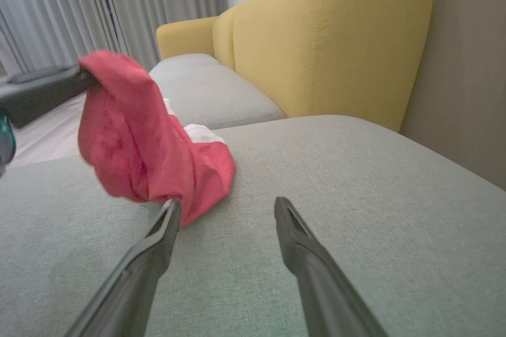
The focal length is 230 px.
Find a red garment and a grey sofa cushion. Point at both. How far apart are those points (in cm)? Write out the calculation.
Red garment: at (154, 166), depth ~ 18.5 cm
Grey sofa cushion: at (216, 101), depth ~ 68.9 cm
Difference across the image ~ 24.3 cm
Depth difference = 68.9 - 18.5 = 50.4 cm
Straight-line distance = sqrt(difference across the image**2 + depth difference**2) = sqrt(24.3**2 + 50.4**2) = 56.0 cm
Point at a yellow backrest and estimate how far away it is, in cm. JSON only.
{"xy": [327, 52], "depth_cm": 52.3}
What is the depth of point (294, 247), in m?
0.078
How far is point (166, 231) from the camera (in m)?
0.089
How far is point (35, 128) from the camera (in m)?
2.087
